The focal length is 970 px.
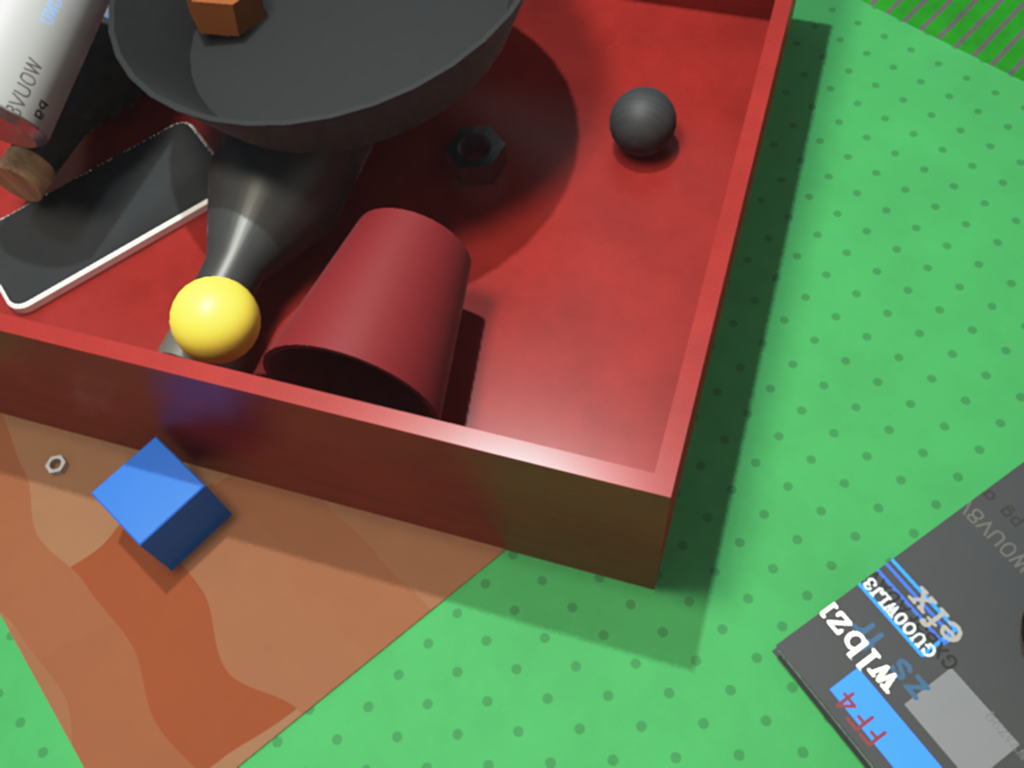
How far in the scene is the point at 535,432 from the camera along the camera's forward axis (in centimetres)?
50.9

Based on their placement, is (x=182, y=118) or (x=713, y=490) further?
(x=182, y=118)

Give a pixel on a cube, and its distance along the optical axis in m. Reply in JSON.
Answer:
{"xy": [162, 504], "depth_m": 0.464}

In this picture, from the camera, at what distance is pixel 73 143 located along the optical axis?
597 millimetres

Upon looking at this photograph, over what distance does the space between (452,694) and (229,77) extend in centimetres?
35.3

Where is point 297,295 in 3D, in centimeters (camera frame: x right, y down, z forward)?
(-12.4, -5.1, 56.3)

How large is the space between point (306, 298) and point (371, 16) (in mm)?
184

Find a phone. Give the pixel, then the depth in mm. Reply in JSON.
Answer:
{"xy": [103, 216], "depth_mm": 592}

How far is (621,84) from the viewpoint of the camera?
621 mm

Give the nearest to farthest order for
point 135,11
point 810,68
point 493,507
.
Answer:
point 493,507, point 135,11, point 810,68

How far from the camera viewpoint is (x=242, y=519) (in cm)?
50.0

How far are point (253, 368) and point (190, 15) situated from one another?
0.697ft

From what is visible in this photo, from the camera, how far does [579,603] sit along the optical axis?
46.7 centimetres

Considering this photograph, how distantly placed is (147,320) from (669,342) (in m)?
0.299

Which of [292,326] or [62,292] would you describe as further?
[62,292]

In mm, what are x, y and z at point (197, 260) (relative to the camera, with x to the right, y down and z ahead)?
(-188, -74, 580)

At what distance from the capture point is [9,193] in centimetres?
61.8

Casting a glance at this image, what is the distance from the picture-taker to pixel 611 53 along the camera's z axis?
63.5 centimetres

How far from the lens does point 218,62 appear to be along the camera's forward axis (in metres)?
0.550
